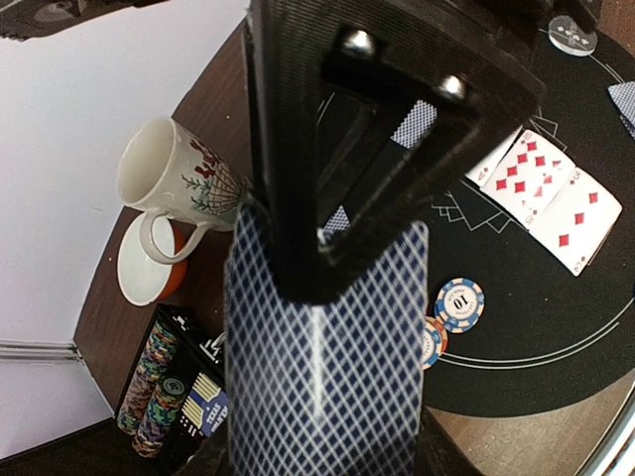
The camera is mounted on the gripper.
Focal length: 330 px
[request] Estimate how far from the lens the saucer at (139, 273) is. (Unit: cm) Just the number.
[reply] 39
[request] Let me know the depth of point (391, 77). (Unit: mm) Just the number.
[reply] 61
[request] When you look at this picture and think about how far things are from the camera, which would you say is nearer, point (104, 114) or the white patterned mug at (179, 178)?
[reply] white patterned mug at (179, 178)
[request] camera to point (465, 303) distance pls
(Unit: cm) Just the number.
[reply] 26
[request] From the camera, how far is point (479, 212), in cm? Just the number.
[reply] 28
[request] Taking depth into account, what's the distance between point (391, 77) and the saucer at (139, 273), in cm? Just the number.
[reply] 42
